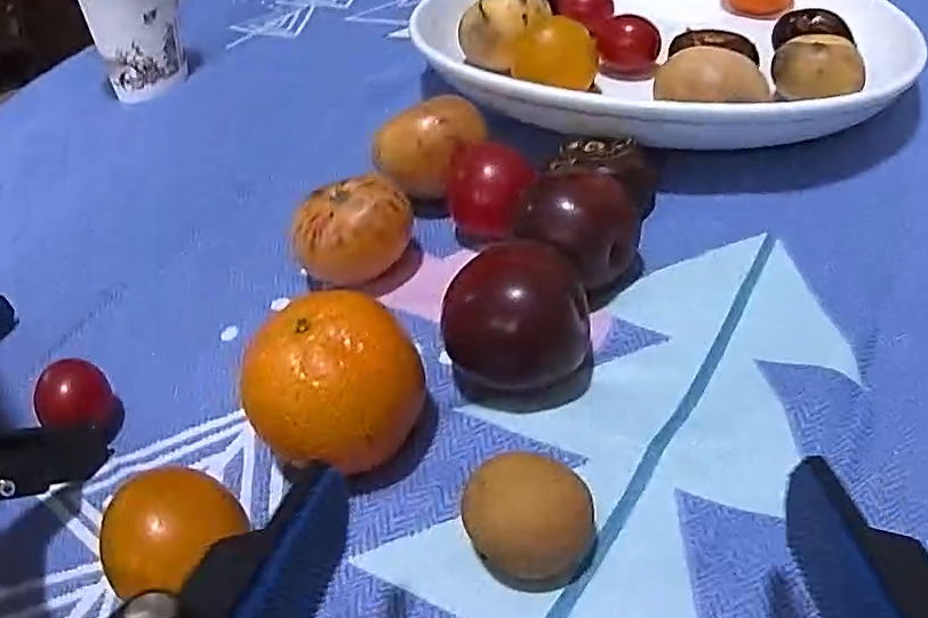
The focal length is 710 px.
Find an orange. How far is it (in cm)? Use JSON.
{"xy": [334, 379], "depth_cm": 15.4}
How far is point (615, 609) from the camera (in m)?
0.143
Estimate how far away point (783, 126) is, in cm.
24.4
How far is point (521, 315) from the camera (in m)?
0.173
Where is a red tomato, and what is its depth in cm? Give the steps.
Location: (486, 183)
Endpoints: (462, 234), (506, 146)
Span in pixels = sqrt((506 - 462)**2 + (234 - 146)**2) = 98 px
True span ~ 3.3 cm
Depth = focal length * true span / span in pixels = 710 * 3.3 / 98 = 23.9 cm
